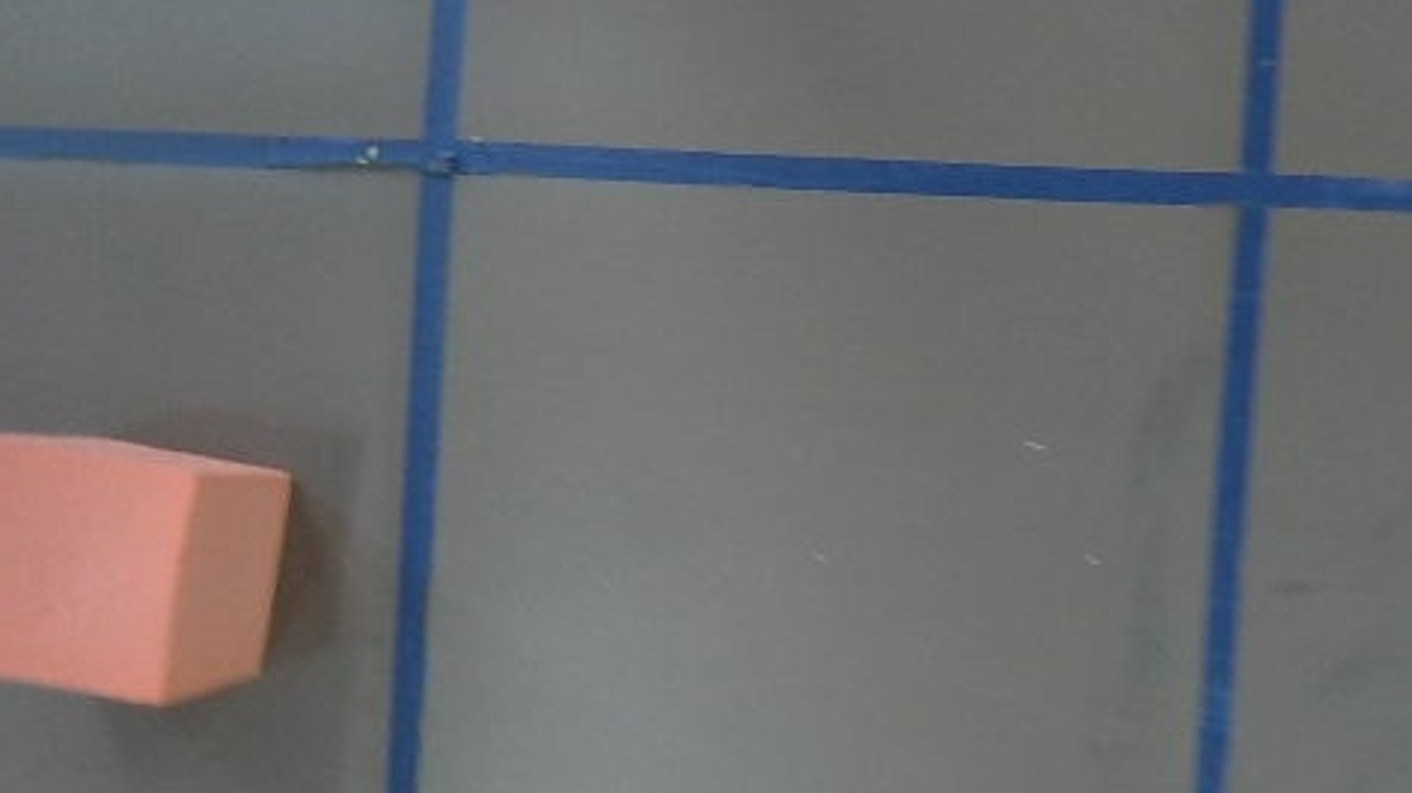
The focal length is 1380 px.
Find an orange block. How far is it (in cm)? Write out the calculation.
Position in the image: (120, 559)
Endpoints: (97, 692), (137, 446)
Size in the image = √((137 - 97)² + (692 - 446)²) = 249 px
Physical size ≈ 6.4 cm
Depth = focal length × physical size / size in the image = 1380 × 6.4 / 249 = 35.5 cm
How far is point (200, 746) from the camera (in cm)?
41.5
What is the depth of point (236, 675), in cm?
39.9
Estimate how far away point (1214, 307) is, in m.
0.41
